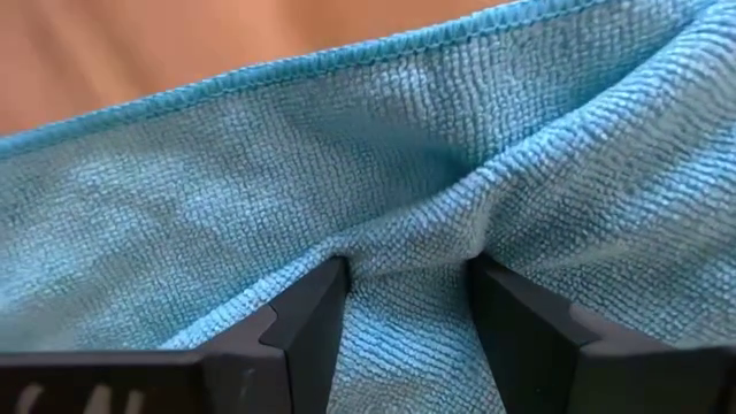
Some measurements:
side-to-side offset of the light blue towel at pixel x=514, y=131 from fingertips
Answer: 1.0 inches right, approximately.
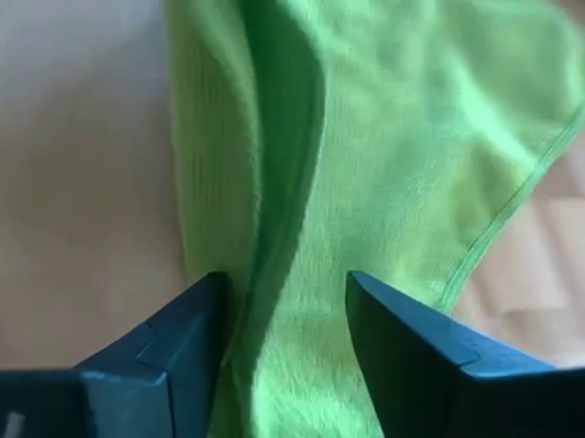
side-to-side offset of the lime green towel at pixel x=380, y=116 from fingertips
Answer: 1.8 inches right, approximately.
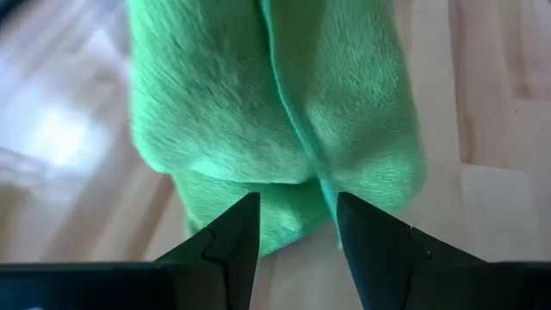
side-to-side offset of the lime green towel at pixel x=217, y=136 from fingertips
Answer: 1.4 inches left, approximately.
